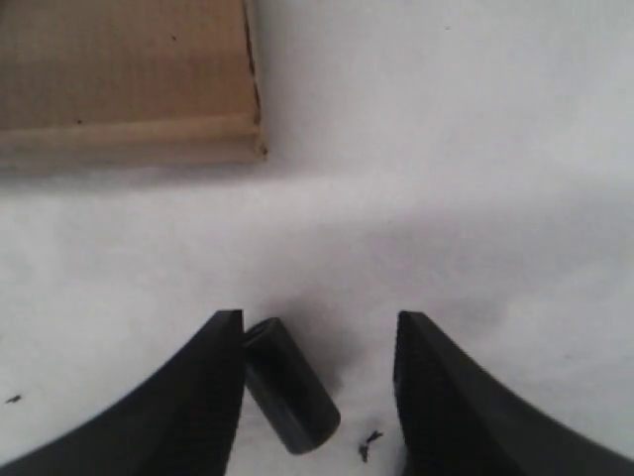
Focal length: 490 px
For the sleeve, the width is 1.7 cm.
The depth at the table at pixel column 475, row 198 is 15.6 cm.
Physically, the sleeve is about 3.5 cm in length.
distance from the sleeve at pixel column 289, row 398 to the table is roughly 8.3 cm
